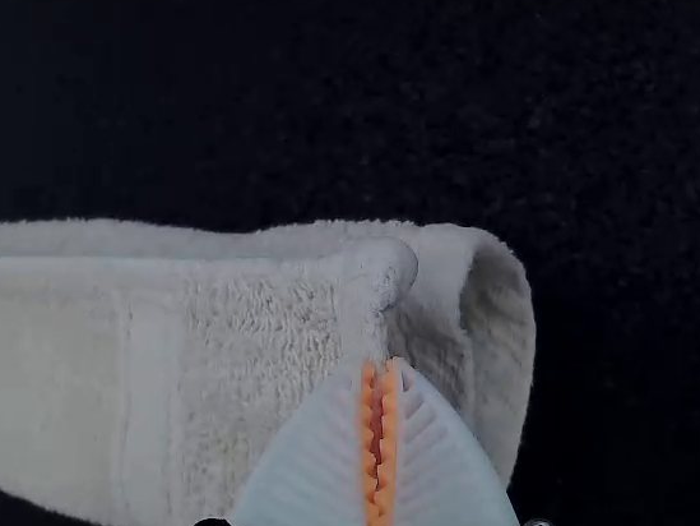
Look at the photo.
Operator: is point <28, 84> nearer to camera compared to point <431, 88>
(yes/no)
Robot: no
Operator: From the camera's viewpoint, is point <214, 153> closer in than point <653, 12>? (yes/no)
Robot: no
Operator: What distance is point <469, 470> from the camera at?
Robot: Approximately 10cm.
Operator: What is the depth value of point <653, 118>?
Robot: I'd say 17cm.
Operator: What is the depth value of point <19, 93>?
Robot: 28cm, roughly.
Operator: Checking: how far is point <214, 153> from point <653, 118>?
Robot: 14cm
